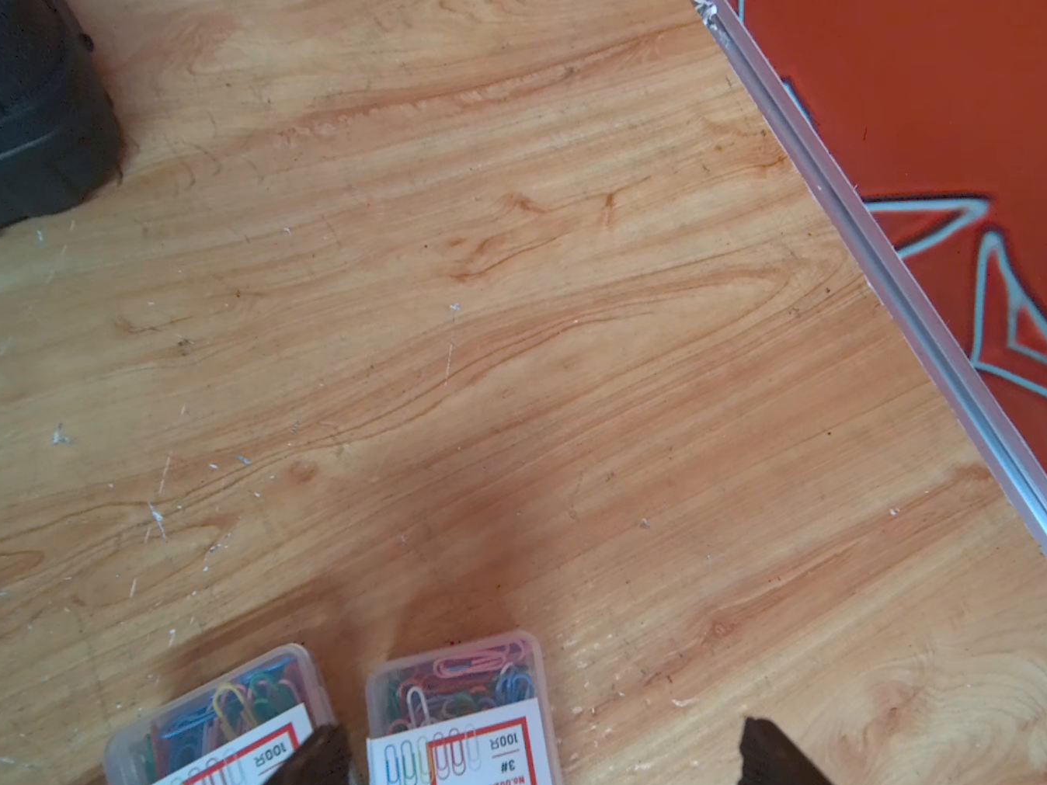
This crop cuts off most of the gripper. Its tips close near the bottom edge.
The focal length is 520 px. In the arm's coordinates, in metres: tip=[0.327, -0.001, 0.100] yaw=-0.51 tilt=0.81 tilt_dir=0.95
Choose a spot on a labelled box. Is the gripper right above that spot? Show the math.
Labelled box: at (471, 775)
Spot straight below the gripper: (525, 715)
Offset right in the picture ≈ -0.014 m
Offset up in the picture ≈ -0.014 m
Picture right, in the arm's axes = (cos(yaw), sin(yaw)) = (cos(-0.51), sin(-0.51)) = (0.873, -0.488)
Picture up, in the arm's axes = (-sin(yaw), cos(yaw)) = (0.488, 0.873)
Move = offset right × picture right + offset up × picture up = -0.014 × (0.873, -0.488) + (-0.014) × (0.488, 0.873) = (-0.019, -0.005) m
New position = tip + move = (0.327, -0.001) + (-0.019, -0.005) = (0.308, -0.006) m
Length of the move = √((-0.019)² + (-0.005)²) = 0.01965 m
Lined up (within 0.02 m)? 0.01965 < 0.02, so yes
